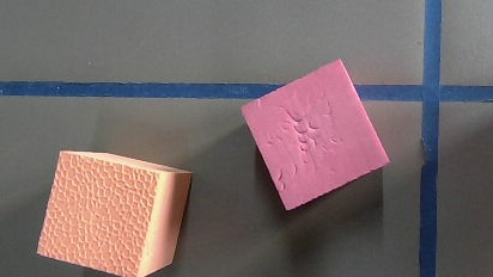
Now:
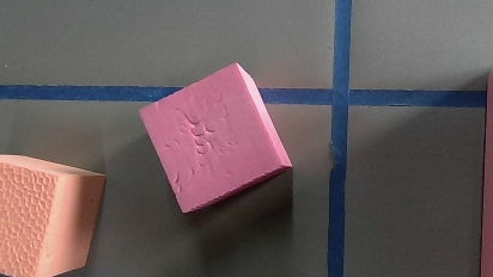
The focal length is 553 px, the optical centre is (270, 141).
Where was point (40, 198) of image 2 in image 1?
[141, 196]
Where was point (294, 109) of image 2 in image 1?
[383, 105]
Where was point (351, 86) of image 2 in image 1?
[442, 82]
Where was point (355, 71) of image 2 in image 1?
[446, 66]
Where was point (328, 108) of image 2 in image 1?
[418, 104]
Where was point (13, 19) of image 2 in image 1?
[96, 17]
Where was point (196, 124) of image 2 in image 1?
[299, 121]
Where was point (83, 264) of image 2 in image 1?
[171, 261]
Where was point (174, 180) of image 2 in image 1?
[277, 178]
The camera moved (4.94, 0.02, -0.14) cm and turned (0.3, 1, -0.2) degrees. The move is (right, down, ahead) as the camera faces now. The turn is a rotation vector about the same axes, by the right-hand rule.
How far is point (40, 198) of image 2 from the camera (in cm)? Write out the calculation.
Same point in image 1: (141, 196)
Lens distortion: small
With the camera's turn undone = (141, 196) rotated by (-0.3, -1, 0.2) degrees = (131, 199)
Shift in x = 131 − 40 = 91 px
Pixels from centre = 131 − 270 = -139 px
Depth = (focal length × move right − pixels from centre × move ahead) / shift = (553 × 4.94 − (-139) × (-0.14)) / 91 = (2731.82 − 19.46) / 91 = 2712.36 / 91 = 29.8 cm
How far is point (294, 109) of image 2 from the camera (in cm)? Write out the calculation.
Same point in image 1: (383, 105)
Lens distortion: small
With the camera's turn undone = (383, 105) rotated by (-0.3, -1, 0.2) degrees = (373, 108)
Shift in x = 373 − 294 = 79 px
Pixels from centre = 373 − 270 = 103 px
Depth = (focal length × move right − pixels from centre × move ahead) / shift = (553 × 4.94 − 103 × (-0.14)) / 79 = (2731.82 − (-14.42)) / 79 = 2746.24 / 79 = 34.8 cm
